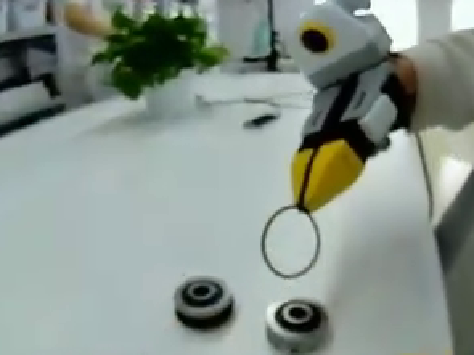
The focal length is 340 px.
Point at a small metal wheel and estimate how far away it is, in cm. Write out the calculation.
Location: (201, 296)
Opposite edges: (175, 303), (233, 303)
Size in pixels = 233 - 175 = 58 px
Actual size: about 4.1 cm
Depth = focal length * actual size / size in pixels = 340 * 4.1 / 58 = 24.0 cm
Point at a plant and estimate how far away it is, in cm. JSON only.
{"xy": [151, 50], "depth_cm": 75.2}
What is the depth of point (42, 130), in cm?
90.1
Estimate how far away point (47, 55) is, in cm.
236.9
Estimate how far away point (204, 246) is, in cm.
32.7
